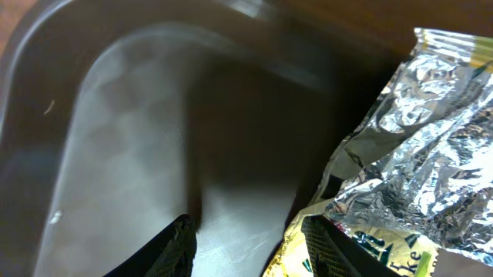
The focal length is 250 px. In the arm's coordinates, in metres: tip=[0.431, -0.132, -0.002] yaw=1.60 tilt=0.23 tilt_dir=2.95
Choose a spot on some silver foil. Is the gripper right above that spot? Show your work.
Silver foil: pixel (413, 160)
Going straight down, the gripper lands at: (245, 220)
Gap right in the picture ≈ 0.052 m
Gap up in the picture ≈ 0.030 m
Picture right, in the arm's axes = (cos(yaw), sin(yaw)) = (cos(1.60), sin(1.60)) = (-0.029, 1.000)
Picture up, in the arm's axes = (-sin(yaw), cos(yaw)) = (-1.000, -0.029)
Move = gap right · picture right + gap up · picture up = 0.052 · (-0.029, 1.000) + 0.030 · (-1.000, -0.029) = (-0.032, 0.051) m
New position = tip + move = (0.431, -0.132) + (-0.032, 0.051) = (0.399, -0.081) m
Length of the move = √((-0.032)² + 0.051²) = 0.060 m
Lined up (within 0.02 m)? 0.060 ≥ 0.02, so no
